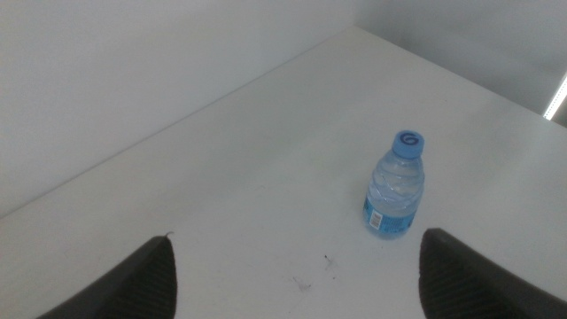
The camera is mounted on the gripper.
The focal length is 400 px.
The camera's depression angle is 48°.
